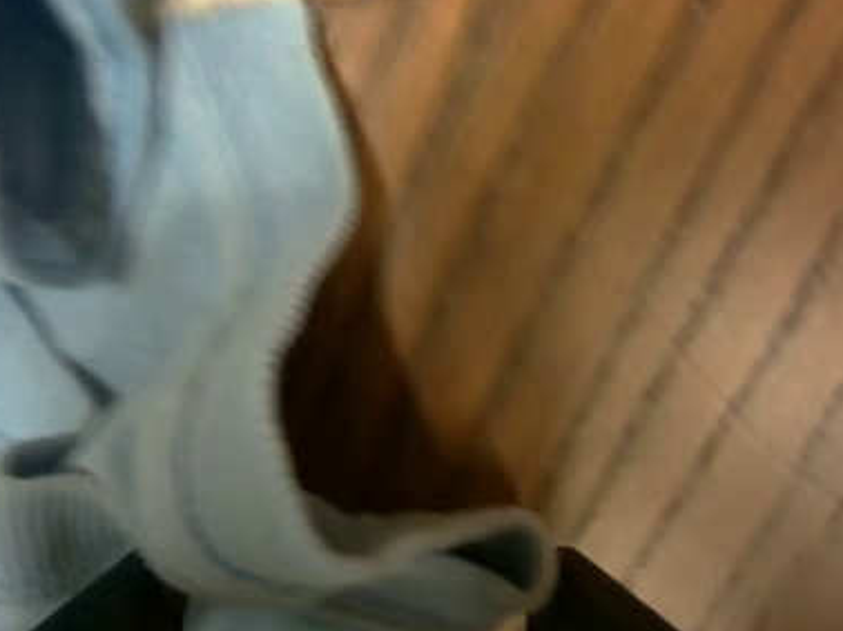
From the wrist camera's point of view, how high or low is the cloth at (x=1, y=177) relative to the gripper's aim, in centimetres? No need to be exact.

Shift 5 cm up to line up.

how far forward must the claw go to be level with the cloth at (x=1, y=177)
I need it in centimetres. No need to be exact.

That'd be 1 cm.

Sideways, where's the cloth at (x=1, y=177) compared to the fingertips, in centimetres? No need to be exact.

Looks like 4 cm left.

